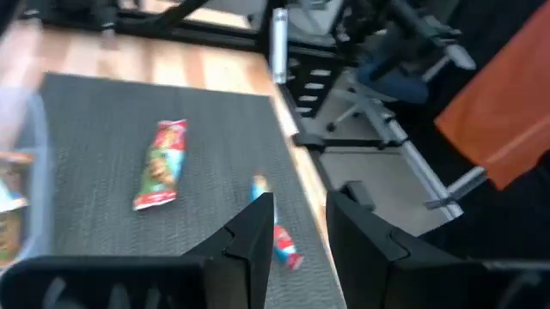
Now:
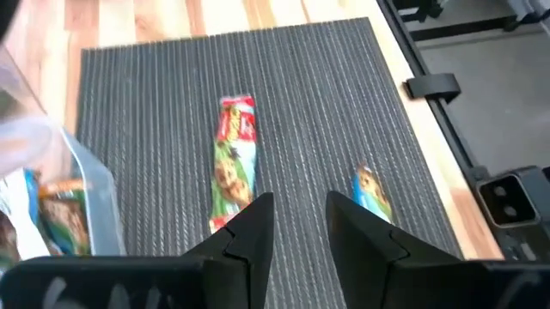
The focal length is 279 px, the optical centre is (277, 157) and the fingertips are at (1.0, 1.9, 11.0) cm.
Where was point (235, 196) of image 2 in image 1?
[162, 180]
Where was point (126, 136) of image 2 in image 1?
[74, 134]
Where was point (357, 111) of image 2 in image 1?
[259, 146]
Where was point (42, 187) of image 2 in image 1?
out of view
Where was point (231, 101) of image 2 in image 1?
[168, 124]
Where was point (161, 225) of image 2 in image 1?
[92, 198]
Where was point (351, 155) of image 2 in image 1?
[252, 171]
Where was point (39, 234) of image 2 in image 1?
out of view
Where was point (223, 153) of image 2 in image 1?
[156, 153]
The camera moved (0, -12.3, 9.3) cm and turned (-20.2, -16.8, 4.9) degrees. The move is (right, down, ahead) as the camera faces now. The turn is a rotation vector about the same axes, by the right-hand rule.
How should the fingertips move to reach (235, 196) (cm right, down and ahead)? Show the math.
Match in image 1: (162, 180)
Lens distortion: small
Without the rotation = (162, 180) rotated by (20.2, 16.8, -4.9) degrees = (246, 87)
Shift in y = 87 - 196 = -109 px
Pixels from centre = 87 - 157 = -70 px
Depth = (focal length × move down - pixels from centre × move ahead) / shift = (279 × (-12.3) - (-70) × 9.3) / (-109) = (-3431.7 - (-651)) / (-109) = -2780.7 / (-109) = 25.5 cm
Right of the camera = (x - centre x) × depth / focal length = (235 - 277) × 25.5 / 279 = -3.8 cm
Down from the camera = (y - centre y) × depth / focal length = (196 - 157) × 25.5 / 279 = 3.6 cm
Offset = (right, down, depth) - fingertips = (-3.8, 3.6, 25.5) - (1.0, 1.9, 11.0) = (-4.8, 1.7, 14.5) cm
If I closed now, would that point be between the fingertips? no
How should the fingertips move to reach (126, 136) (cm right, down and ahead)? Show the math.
Match in image 1: (74, 134)
Lens distortion: small
Without the rotation = (74, 134) rotated by (20.2, 16.8, -4.9) degrees = (165, 53)
Shift in y = 53 - 136 = -83 px
Pixels from centre = 53 - 157 = -104 px
Depth = (focal length × move down - pixels from centre × move ahead) / shift = (279 × (-12.3) - (-104) × 9.3) / (-83) = (-3431.7 - (-967.2)) / (-83) = -2464.5 / (-83) = 29.7 cm
Right of the camera = (x - centre x) × depth / focal length = (126 - 277) × 29.7 / 279 = -16.1 cm
Down from the camera = (y - centre y) × depth / focal length = (136 - 157) × 29.7 / 279 = -2.2 cm
Offset = (right, down, depth) - fingertips = (-16.1, -2.2, 29.7) - (1.0, 1.9, 11.0) = (-17.1, -4.1, 18.7) cm
If I closed now, would that point be between the fingertips? no
